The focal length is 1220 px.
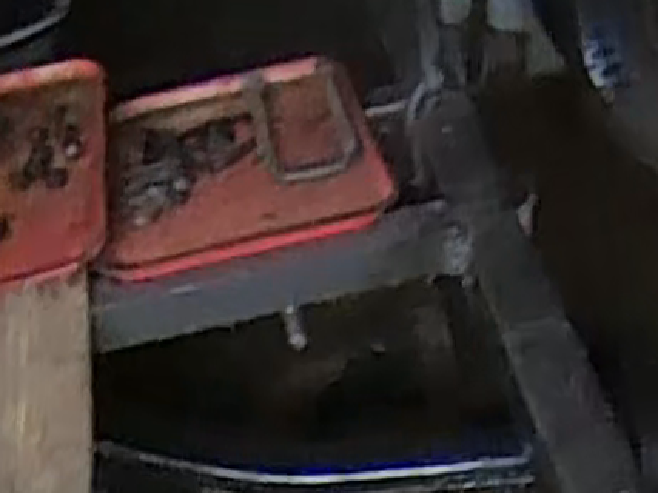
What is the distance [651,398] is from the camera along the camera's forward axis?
54.87 inches

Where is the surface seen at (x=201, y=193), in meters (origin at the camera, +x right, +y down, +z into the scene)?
(-0.128, -0.054, 1.227)

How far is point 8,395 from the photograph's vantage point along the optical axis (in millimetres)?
1058

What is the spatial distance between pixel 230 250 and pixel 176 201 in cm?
9.7

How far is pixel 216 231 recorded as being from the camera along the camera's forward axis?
115.6 centimetres

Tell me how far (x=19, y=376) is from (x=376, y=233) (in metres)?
0.342

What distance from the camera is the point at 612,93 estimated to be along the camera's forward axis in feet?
6.238

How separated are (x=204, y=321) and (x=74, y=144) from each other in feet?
0.936

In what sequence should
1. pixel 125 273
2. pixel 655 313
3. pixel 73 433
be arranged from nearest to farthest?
pixel 73 433, pixel 125 273, pixel 655 313

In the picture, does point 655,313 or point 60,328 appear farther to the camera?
point 655,313

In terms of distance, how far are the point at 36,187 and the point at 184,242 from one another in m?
0.177

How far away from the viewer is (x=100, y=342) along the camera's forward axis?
113.2 cm

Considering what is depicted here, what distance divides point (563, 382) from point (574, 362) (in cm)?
2.0

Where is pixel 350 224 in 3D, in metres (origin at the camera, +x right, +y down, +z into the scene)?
(0.020, -0.021, 1.137)

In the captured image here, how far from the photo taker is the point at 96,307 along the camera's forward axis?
1.123 meters

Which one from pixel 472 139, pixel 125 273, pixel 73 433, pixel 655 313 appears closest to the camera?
pixel 73 433

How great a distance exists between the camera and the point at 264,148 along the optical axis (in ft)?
4.259

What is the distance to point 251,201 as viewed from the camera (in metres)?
1.194

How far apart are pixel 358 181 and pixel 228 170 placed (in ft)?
0.492

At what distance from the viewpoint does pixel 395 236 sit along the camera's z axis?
1130 mm

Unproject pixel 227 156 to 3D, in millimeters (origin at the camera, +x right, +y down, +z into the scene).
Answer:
(-108, -97, 1301)

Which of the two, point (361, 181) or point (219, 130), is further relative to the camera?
point (219, 130)

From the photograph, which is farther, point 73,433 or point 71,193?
point 71,193
